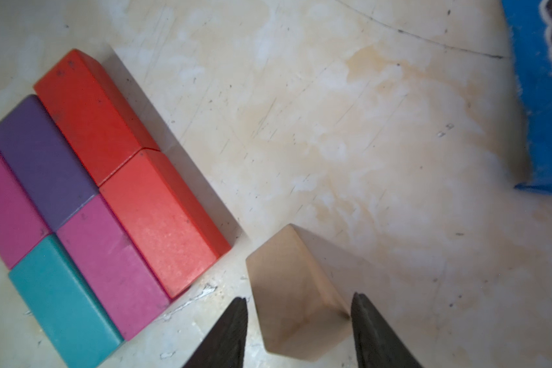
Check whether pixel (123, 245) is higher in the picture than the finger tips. yes
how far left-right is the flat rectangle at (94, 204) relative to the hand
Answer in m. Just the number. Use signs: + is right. -0.098
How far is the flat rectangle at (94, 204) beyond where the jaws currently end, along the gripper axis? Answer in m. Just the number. 0.026
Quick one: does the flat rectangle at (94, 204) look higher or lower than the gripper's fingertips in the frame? higher
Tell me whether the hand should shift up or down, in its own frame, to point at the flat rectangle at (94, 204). up
